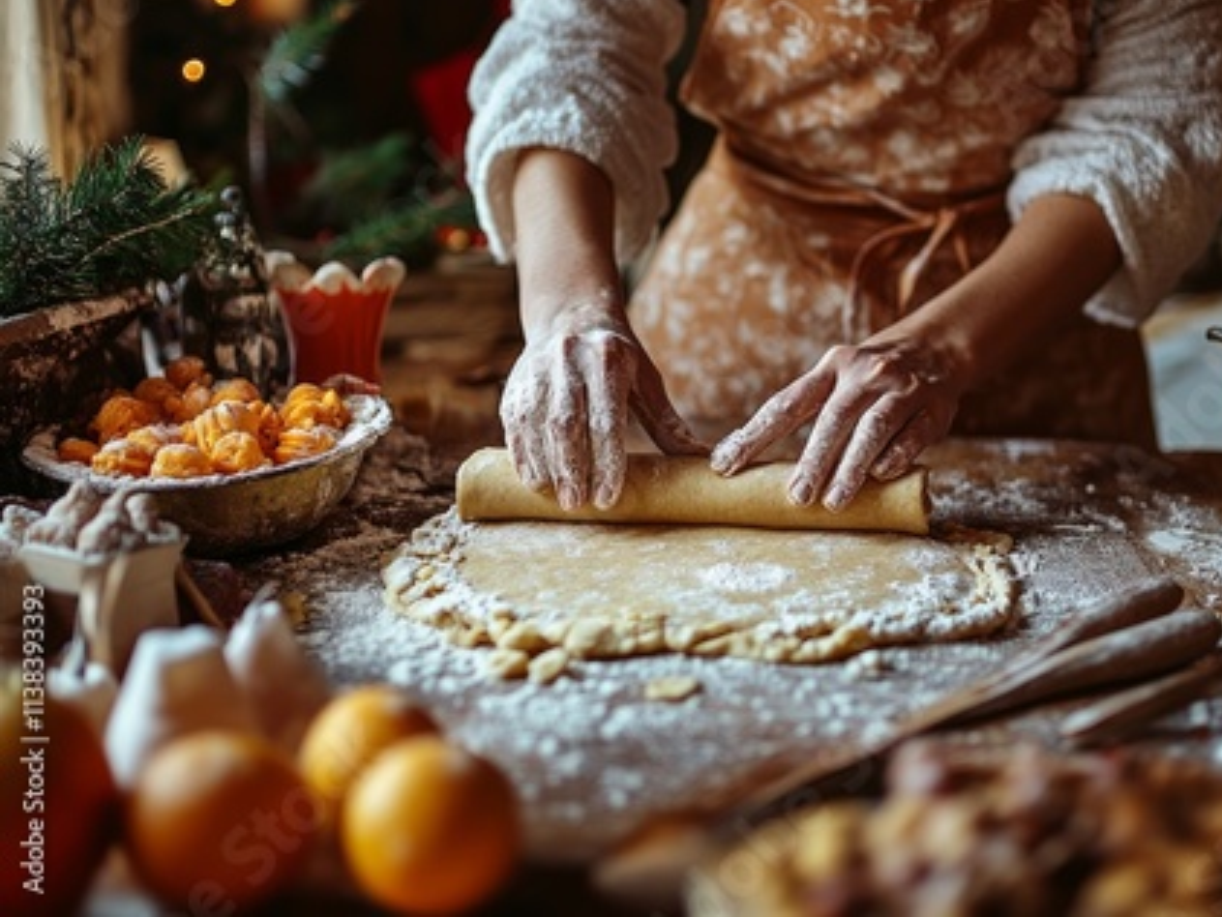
Input: I wonder which is bigger, the orange fruit seen at <355, 735> or the metal bowl seen at <242, 491>.
(1) the orange fruit
(2) the metal bowl
Output: (2)
Input: How long is the bowl of dried apricot seen at <219, 454>, as best you can tell?
(1) 0.3 meters
(2) 0.2 meters
Output: (2)
Input: depth from camera for the metal bowl seen at <242, 491>
(1) 0.9 meters
(2) 1.4 meters
Output: (2)
Input: Between the orange fruit seen at <355, 735> and the metal bowl seen at <242, 491>, what's the distance?
(1) 0.4 meters
(2) 0.7 meters
Output: (1)
